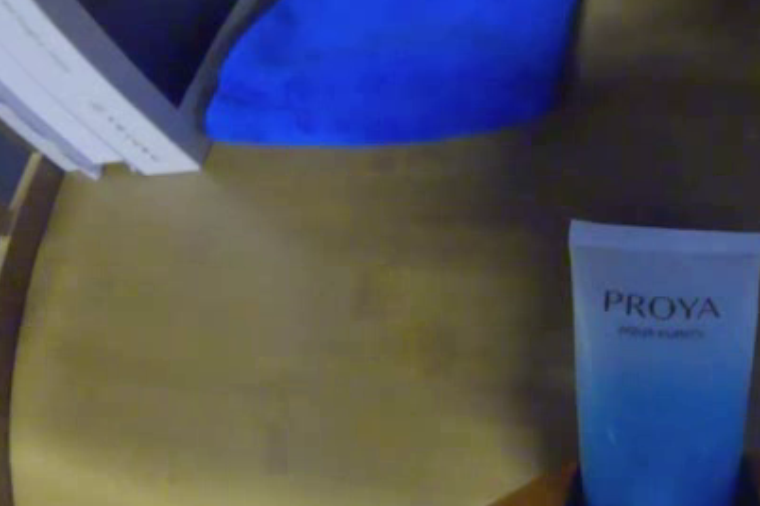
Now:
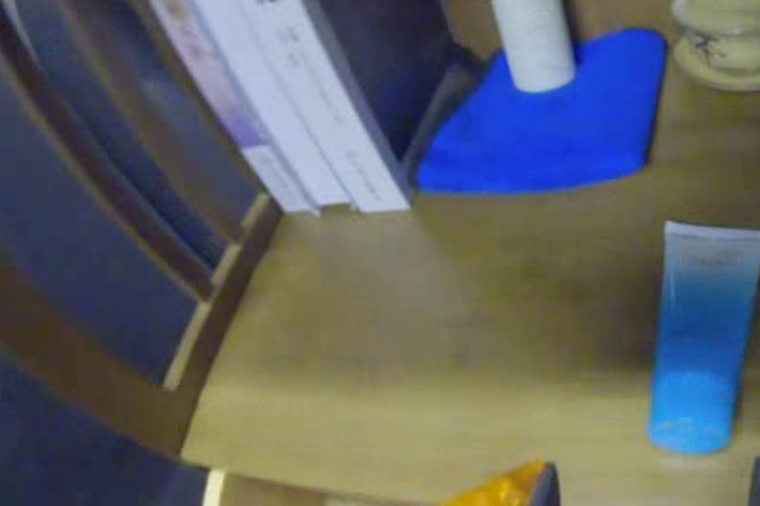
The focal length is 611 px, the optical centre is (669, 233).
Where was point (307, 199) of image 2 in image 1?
[76, 157]
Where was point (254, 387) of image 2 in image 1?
[60, 453]
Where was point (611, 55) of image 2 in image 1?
out of view
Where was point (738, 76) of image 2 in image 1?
out of view
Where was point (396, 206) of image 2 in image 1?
[182, 168]
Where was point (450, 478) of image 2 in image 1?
out of view
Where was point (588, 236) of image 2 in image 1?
[449, 235]
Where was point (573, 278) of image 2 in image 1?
[423, 316]
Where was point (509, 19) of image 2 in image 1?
out of view
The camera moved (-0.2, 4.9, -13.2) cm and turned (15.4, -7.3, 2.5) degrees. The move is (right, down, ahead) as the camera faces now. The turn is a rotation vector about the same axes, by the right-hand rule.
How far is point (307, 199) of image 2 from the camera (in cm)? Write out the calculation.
Same point in image 1: (76, 157)
Lens distortion: too large to triangulate
Depth by eye ~ 32.2 cm
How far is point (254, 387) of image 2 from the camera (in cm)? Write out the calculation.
Same point in image 1: (60, 453)
Lens distortion: too large to triangulate
Depth by eye ~ 25.3 cm
